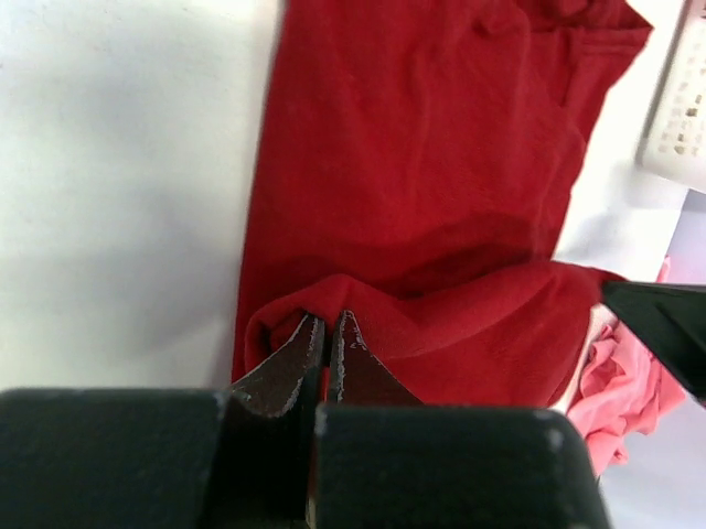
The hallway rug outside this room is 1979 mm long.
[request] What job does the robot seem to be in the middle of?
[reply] It seems to be folding or handling a piece of cloth.
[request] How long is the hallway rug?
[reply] 1979 mm
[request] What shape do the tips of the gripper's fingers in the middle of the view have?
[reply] They narrow towards pointed, wedge-like tips.
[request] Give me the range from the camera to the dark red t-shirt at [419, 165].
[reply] 203 millimetres
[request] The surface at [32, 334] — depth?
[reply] 128 millimetres
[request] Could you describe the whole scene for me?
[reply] Dark gripper fingers are pinching the near part of a red piece of fabric lying on a white surface. Another dark piece reaches in from the right, where the cloth is also pulled up. A crumpled pink cloth lies at the lower right, and part of a white object with small holes or slots shows at the upper right.
